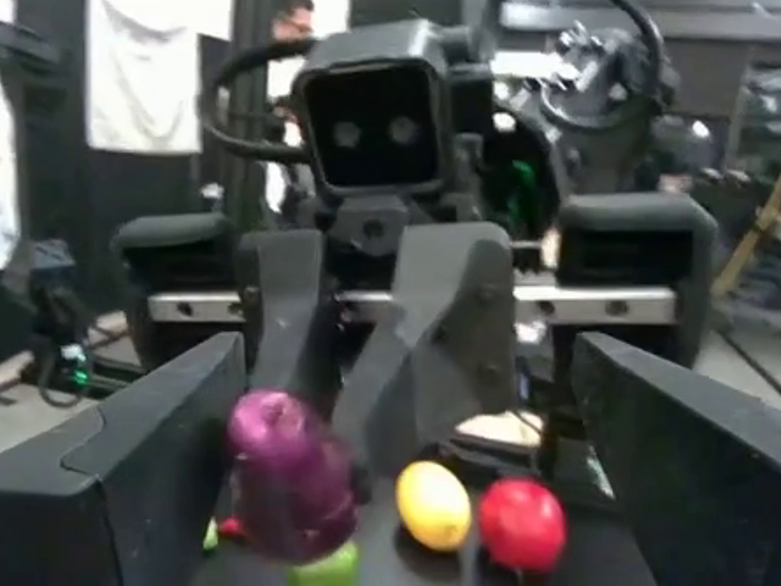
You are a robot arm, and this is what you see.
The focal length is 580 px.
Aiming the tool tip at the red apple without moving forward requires 109 mm to the right and 290 mm down.
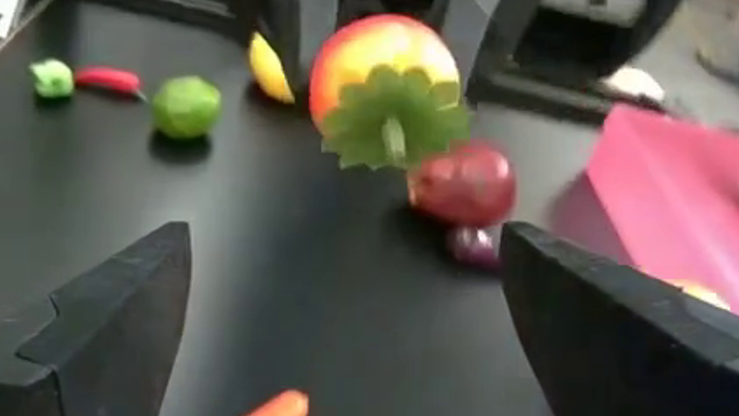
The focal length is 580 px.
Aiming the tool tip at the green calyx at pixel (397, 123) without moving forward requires 7 mm to the right and 22 mm up.
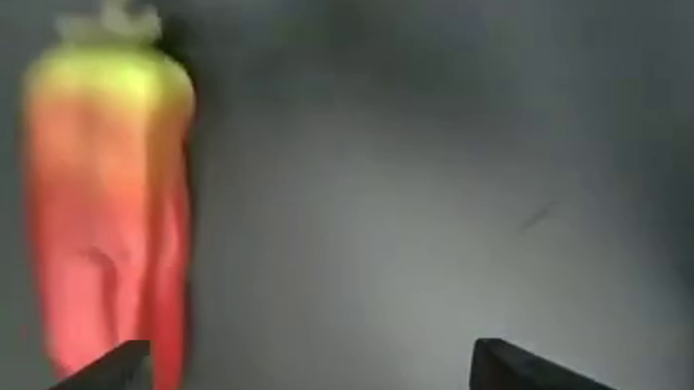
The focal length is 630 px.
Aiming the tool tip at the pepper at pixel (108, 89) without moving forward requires 47 mm to the left and 43 mm up.
